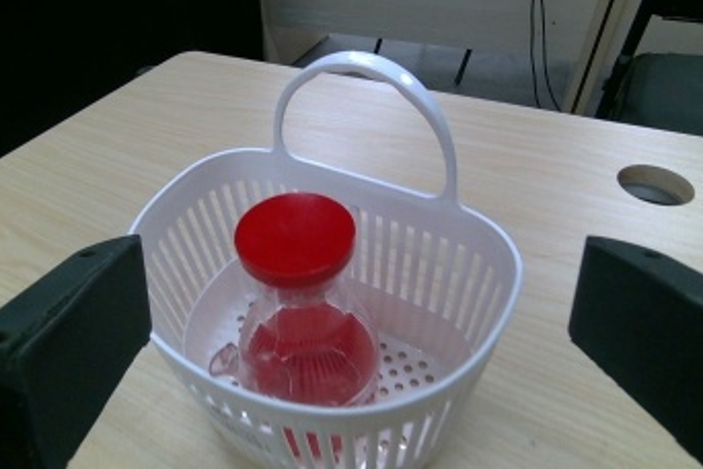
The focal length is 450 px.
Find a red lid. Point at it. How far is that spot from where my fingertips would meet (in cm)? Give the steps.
Where the fingertips would meet: pixel (352, 256), depth ≈ 11.2 cm
Red lid: pixel (294, 229), depth ≈ 15.7 cm
Ahead = object depth − fingertip depth = 15.7 − 11.2 = 4.5 cm
Right of the fingertips ≈ -1.7 cm
Down from the fingertips ≈ -0.6 cm
Total distance = √(ahead² + right² + down²) = √(4.5² + (-1.7)² + (-0.6)²) = 4.8 cm
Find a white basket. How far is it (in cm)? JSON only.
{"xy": [434, 272], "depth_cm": 21.5}
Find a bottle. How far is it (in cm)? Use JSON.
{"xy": [307, 346], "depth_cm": 16.4}
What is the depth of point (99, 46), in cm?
103.7
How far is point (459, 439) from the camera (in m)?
0.21
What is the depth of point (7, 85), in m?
0.89
